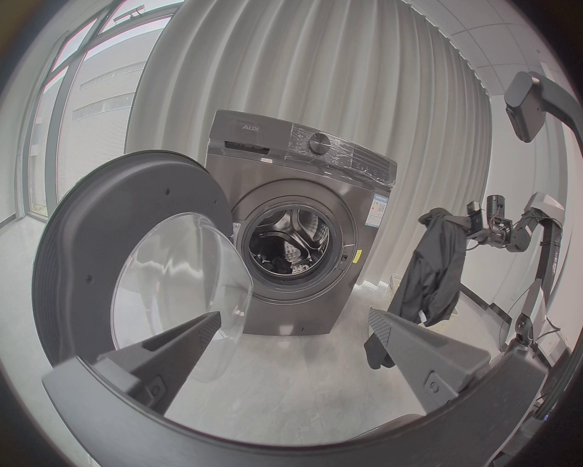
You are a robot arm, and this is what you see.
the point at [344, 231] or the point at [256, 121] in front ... The point at [256, 121].
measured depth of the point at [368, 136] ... 0.805 m.
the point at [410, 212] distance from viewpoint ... 0.996 m.
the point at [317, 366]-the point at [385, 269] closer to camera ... The point at [317, 366].
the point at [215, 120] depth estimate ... 0.329 m.
